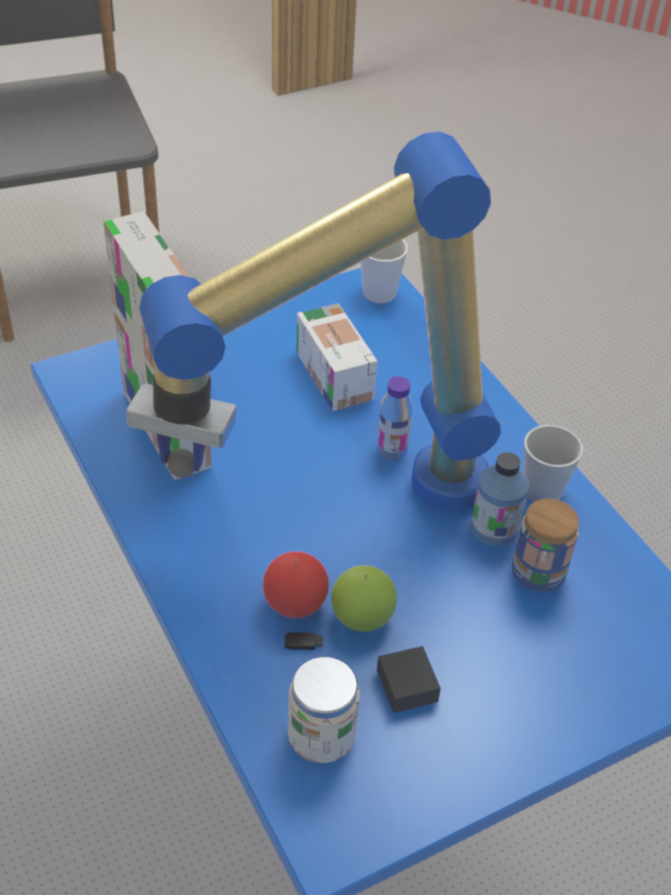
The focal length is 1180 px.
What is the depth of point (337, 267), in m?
1.256
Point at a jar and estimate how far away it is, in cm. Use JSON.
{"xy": [545, 544], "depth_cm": 142.5}
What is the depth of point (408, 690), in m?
1.346
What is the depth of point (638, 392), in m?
2.866
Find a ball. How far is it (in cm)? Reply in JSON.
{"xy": [181, 463], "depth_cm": 141.5}
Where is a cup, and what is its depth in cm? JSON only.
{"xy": [553, 452], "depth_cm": 159.9}
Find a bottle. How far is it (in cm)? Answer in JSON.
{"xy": [395, 419], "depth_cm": 158.4}
